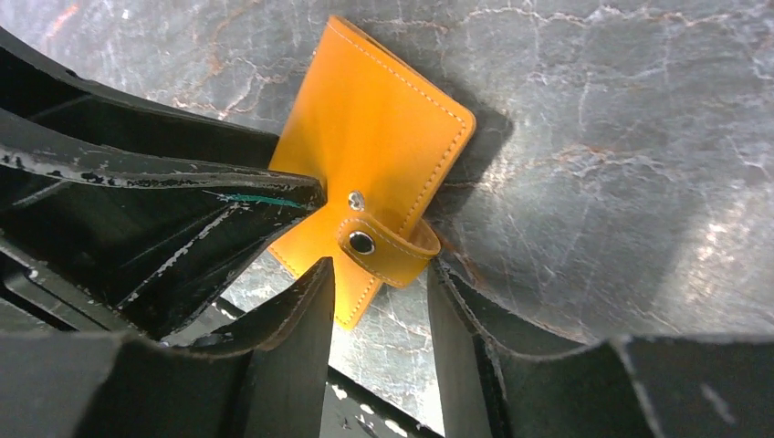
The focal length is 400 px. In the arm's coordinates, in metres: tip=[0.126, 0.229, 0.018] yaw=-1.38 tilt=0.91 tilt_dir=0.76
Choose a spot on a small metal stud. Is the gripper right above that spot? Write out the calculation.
Small metal stud: pixel (361, 242)
Going straight down, the gripper lands at: (380, 264)
Offset right in the image ≈ 0.000 m
Offset up in the image ≈ 0.011 m
Image right, in the arm's axes = (cos(yaw), sin(yaw)) = (cos(-1.38), sin(-1.38)) = (0.190, -0.982)
Image up, in the arm's axes = (-sin(yaw), cos(yaw)) = (0.982, 0.190)
Move = offset right × image right + offset up × image up = 0.000 × (0.190, -0.982) + 0.011 × (0.982, 0.190) = (0.011, 0.002) m
Goal = tip + move = (0.126, 0.229) + (0.011, 0.002) = (0.137, 0.231) m
Length of the move = √(0.011² + 0.002²) = 0.011 m
Lined up (within 0.02 m)? 0.011 < 0.02, so yes
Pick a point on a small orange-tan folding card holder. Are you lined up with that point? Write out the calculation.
Small orange-tan folding card holder: pixel (377, 132)
Going straight down, the gripper lands at: (380, 264)
Offset right in the image ≈ -0.004 m
Offset up in the image ≈ 0.050 m
Image right, in the arm's axes = (cos(yaw), sin(yaw)) = (cos(-1.38), sin(-1.38)) = (0.190, -0.982)
Image up, in the arm's axes = (-sin(yaw), cos(yaw)) = (0.982, 0.190)
Move = offset right × image right + offset up × image up = -0.004 × (0.190, -0.982) + 0.050 × (0.982, 0.190) = (0.048, 0.013) m
Goal = tip + move = (0.126, 0.229) + (0.048, 0.013) = (0.174, 0.242) m
Length of the move = √(0.048² + 0.013²) = 0.050 m
Lined up (within 0.02 m)? 0.050 ≥ 0.02, so no
